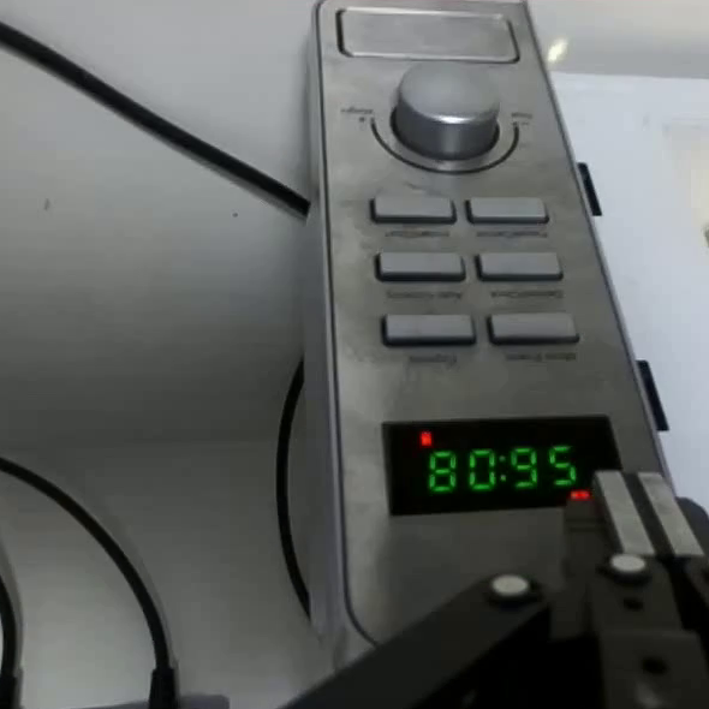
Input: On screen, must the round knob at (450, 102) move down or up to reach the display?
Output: down
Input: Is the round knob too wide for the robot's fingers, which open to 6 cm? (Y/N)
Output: N.
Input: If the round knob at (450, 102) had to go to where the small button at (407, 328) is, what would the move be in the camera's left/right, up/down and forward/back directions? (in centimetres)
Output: 1.0 left / 7.1 down / 3.8 back
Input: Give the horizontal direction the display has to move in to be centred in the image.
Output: left
